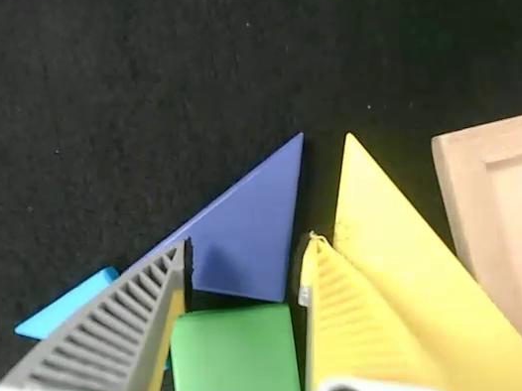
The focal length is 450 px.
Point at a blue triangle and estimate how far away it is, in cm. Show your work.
Location: (248, 237)
Edges: (224, 193), (287, 272)
Apparent span = √((287 − 224)² + (272 − 193)²) = 101 px
Real span ≈ 2.8 cm
Depth = focal length × real span / apparent span = 450 × 2.8 / 101 = 12.5 cm
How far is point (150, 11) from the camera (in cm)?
13.3
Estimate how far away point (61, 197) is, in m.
0.137
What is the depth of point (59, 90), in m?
0.137
